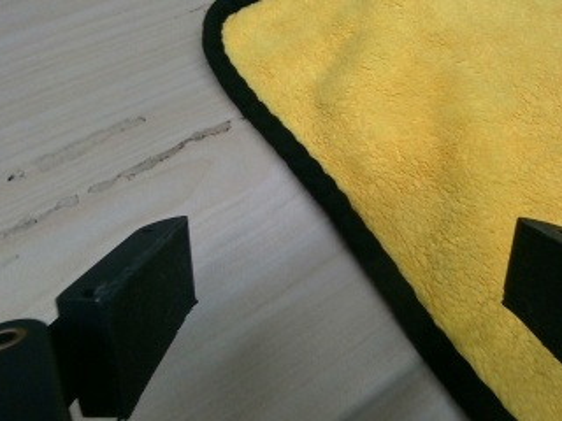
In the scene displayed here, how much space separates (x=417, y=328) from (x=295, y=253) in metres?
0.05

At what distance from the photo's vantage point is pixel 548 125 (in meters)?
0.15

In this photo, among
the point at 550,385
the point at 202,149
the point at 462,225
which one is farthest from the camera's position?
the point at 202,149

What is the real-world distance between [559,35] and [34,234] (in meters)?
0.25

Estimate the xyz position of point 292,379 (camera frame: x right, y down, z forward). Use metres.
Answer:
(0.004, 0.051, 0.114)

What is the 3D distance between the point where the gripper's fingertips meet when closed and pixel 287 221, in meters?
0.03

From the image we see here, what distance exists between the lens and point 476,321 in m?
0.12

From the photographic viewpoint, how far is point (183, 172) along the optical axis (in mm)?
153

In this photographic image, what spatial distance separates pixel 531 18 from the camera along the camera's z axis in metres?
0.18

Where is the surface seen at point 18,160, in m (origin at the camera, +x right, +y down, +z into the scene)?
(-0.105, -0.020, 0.163)

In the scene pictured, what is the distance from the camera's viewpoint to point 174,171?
154 mm

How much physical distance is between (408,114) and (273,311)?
0.10m

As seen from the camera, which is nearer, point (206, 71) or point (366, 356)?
point (366, 356)

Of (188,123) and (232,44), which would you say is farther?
(232,44)

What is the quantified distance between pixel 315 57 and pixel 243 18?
0.05m

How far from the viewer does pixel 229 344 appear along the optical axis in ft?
0.40

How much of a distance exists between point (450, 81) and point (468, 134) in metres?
0.03

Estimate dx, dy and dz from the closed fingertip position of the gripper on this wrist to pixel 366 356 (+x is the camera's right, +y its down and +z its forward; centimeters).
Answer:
(0.6, 3.8, 0.3)

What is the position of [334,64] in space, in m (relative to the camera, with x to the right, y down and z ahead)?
(0.026, -0.069, 0.178)

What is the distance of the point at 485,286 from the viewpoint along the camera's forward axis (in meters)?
0.12

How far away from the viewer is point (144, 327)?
7.4cm

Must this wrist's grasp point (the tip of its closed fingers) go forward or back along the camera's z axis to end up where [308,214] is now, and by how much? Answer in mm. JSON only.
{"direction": "forward", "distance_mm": 28}

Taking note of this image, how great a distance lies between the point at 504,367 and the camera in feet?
0.36

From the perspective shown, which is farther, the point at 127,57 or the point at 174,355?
the point at 127,57

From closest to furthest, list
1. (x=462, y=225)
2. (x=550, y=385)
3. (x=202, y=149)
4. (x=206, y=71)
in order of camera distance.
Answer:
(x=550, y=385) < (x=462, y=225) < (x=202, y=149) < (x=206, y=71)

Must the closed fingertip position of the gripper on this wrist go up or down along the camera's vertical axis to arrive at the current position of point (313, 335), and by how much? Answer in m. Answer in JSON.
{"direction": "down", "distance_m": 0.032}
